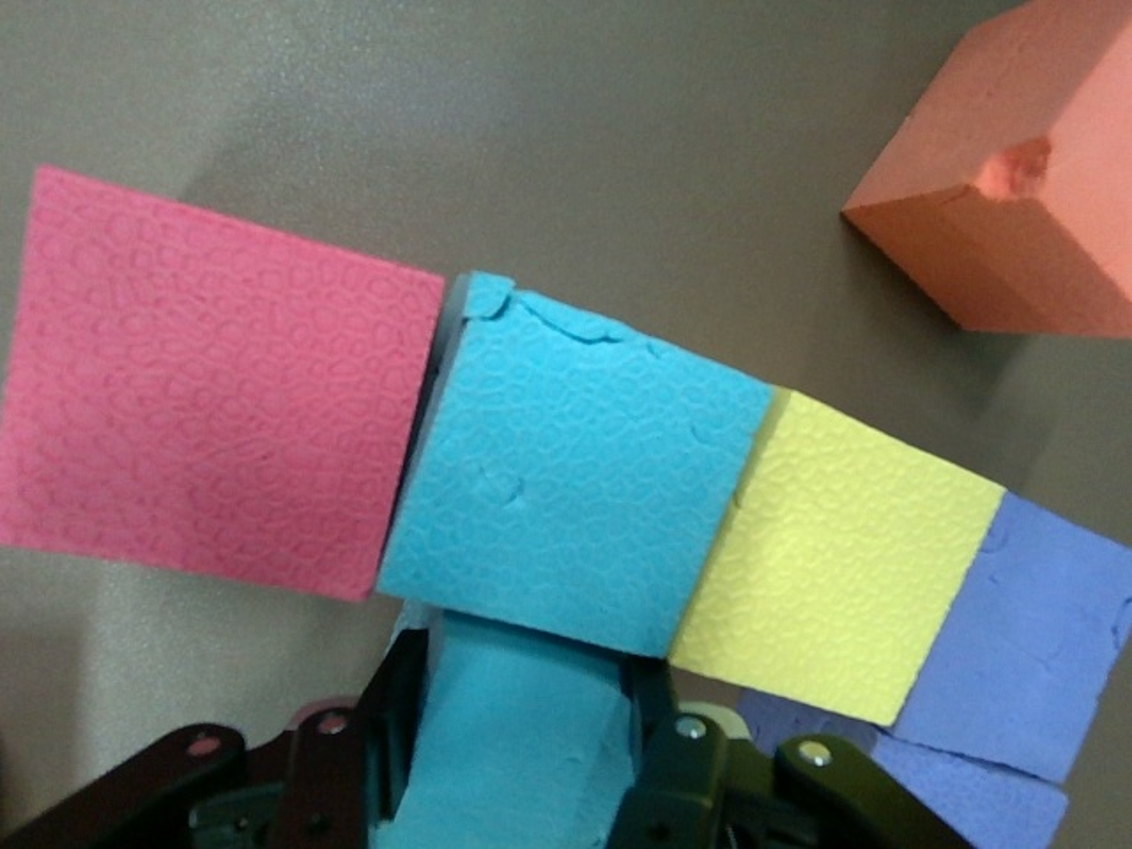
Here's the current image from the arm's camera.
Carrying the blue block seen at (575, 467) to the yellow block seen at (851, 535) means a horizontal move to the right in the frame.
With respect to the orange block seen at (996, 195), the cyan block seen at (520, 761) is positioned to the left in the frame.
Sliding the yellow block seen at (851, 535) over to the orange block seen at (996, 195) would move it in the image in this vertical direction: up.
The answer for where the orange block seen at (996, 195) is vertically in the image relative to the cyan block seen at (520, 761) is up.
